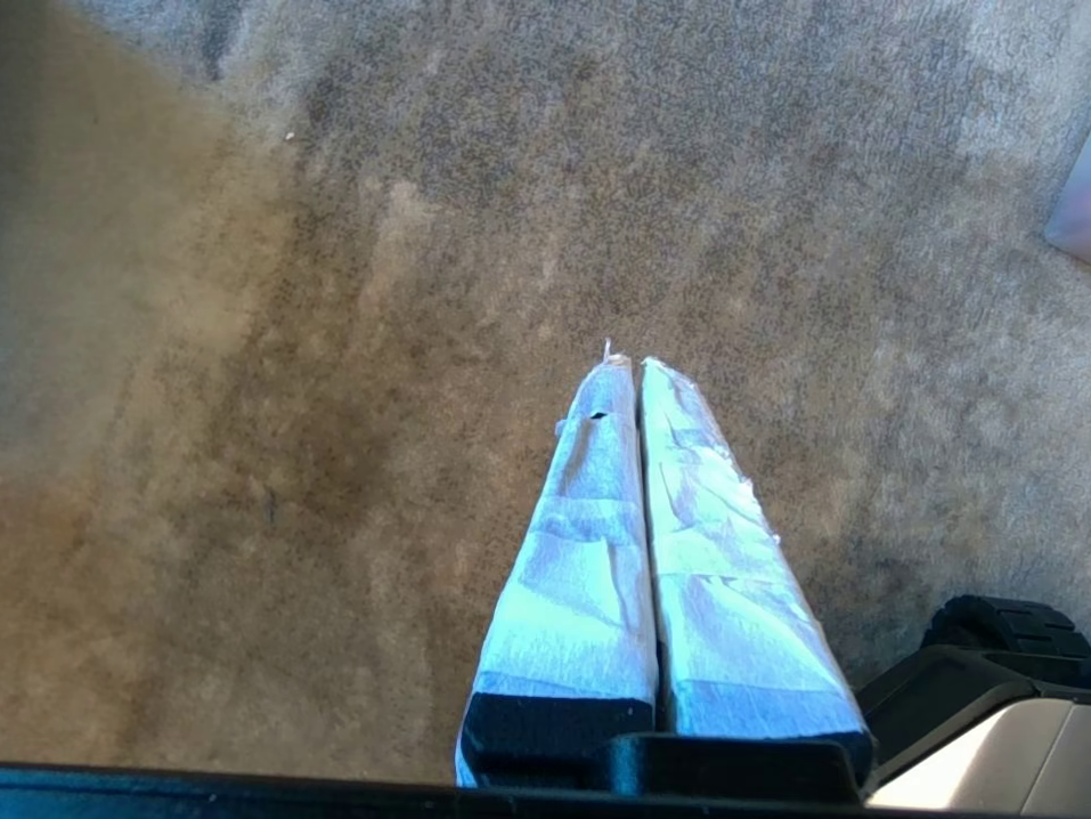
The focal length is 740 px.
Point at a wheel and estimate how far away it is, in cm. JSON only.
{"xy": [986, 623], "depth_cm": 51.0}
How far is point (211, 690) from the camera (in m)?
0.58
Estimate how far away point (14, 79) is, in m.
0.56
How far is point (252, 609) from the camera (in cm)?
57.4
